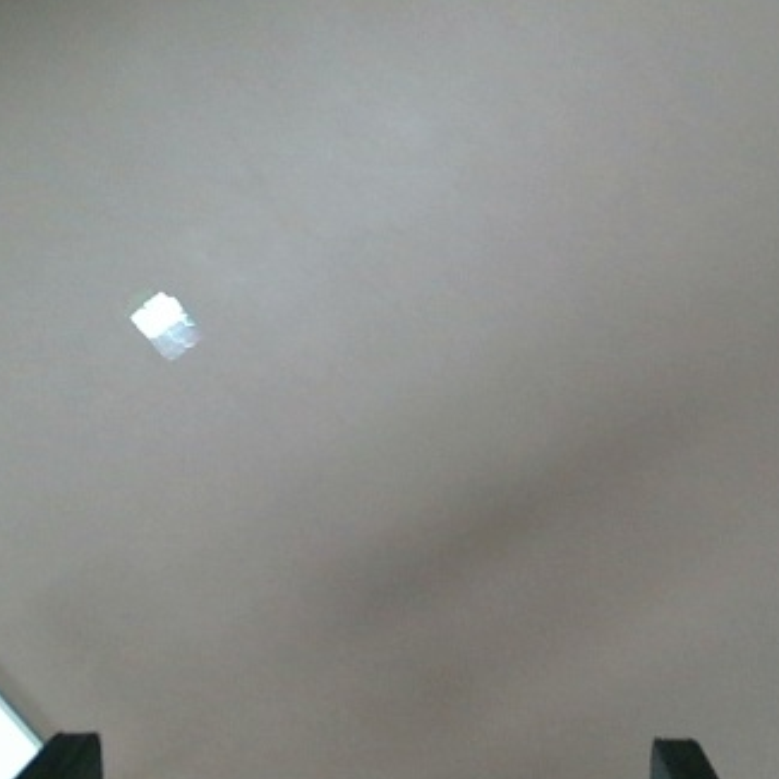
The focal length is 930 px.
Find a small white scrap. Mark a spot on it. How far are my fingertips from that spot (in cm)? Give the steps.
Where the fingertips would meet: pixel (380, 757), depth ~ 16.4 cm
Small white scrap: pixel (164, 324), depth ~ 54.0 cm
Ahead = object depth - fingertip depth = 54.0 - 16.4 = 37.6 cm
Right of the fingertips ~ -14.9 cm
Down from the fingertips ~ -10.9 cm
Total distance = sqrt(ahead**2 + right**2 + down**2) = sqrt(37.6**2 + (-14.9)**2 + (-10.9)**2) = 41.9 cm
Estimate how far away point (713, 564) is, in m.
0.577
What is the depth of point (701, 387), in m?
0.562
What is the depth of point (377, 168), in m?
0.535
